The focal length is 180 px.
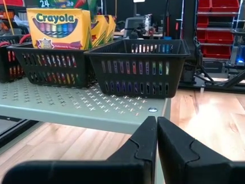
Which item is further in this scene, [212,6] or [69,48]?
[212,6]

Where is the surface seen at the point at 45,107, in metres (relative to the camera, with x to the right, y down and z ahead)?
(-0.081, 0.016, 0.202)

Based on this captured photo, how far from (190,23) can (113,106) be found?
1.619ft

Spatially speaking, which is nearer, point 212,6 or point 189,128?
point 189,128

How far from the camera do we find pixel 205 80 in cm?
66.4

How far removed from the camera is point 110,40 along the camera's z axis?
1.130 feet

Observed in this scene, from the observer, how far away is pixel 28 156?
0.36 meters

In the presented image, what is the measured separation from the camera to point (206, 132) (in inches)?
15.94

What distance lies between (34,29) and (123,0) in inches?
183.76

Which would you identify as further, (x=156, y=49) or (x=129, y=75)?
(x=156, y=49)

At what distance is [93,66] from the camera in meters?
0.21

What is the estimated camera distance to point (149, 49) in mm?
325

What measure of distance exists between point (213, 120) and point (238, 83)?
0.30 metres

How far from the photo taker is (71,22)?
0.23 metres

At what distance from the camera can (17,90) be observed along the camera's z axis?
25.1cm

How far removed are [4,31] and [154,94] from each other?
2871 mm

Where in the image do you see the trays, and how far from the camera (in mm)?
[136, 67], 195 mm

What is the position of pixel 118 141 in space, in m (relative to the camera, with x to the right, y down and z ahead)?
(-0.007, 0.105, 0.390)
